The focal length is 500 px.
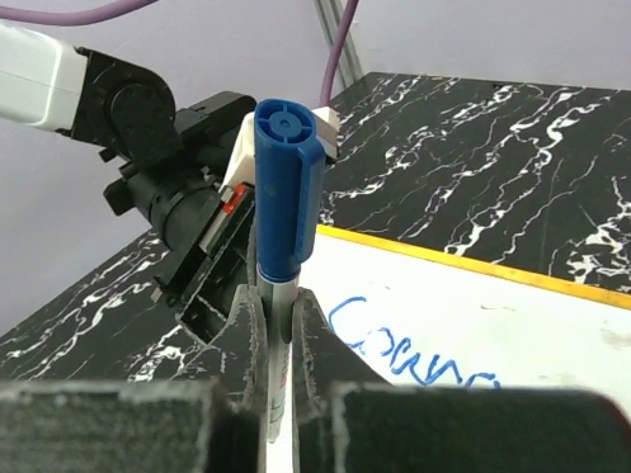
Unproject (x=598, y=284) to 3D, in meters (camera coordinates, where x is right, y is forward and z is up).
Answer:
(0.216, 0.389, -0.037)

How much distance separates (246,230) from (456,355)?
5.75 inches

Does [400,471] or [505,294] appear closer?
[400,471]

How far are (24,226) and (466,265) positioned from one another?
23.21 inches

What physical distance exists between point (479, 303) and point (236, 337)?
0.161 m

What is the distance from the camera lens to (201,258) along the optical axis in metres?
0.318

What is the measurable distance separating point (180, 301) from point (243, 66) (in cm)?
52.7

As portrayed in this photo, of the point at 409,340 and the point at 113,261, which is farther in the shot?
the point at 113,261

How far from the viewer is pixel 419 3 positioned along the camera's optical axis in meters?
0.707

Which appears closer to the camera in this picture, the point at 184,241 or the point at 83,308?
the point at 184,241

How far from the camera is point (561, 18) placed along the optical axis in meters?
0.583

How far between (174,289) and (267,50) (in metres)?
0.557

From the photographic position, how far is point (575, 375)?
0.202 metres

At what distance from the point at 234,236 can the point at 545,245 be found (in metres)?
0.279

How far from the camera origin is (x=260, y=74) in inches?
30.47

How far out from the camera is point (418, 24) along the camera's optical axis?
732 mm

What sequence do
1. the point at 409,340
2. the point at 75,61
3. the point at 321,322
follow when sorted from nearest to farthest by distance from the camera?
1. the point at 321,322
2. the point at 409,340
3. the point at 75,61

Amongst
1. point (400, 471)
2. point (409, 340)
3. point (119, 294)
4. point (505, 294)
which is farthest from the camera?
point (119, 294)

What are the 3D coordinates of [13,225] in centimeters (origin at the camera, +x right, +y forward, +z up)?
(-38.7, 61.3, 1.5)

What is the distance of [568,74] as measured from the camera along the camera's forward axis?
619 mm

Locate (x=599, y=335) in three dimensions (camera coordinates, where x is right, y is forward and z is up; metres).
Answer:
(0.112, 0.200, -0.039)

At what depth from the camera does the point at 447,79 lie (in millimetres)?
746

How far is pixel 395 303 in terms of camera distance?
0.263m
